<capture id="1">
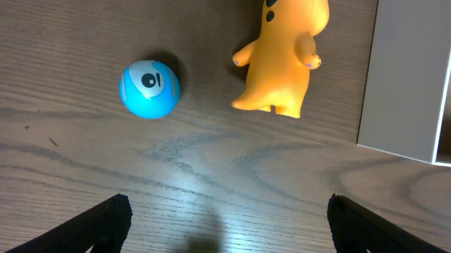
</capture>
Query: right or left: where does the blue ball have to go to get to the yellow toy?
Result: right
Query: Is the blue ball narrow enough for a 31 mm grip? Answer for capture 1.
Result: No
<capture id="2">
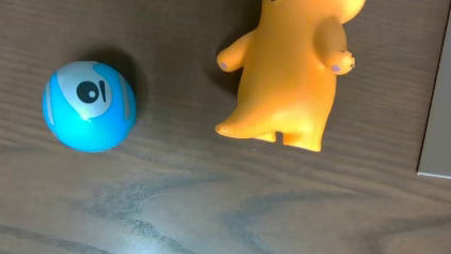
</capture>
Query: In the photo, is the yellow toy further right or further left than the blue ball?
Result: right
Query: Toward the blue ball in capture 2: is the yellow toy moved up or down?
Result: down
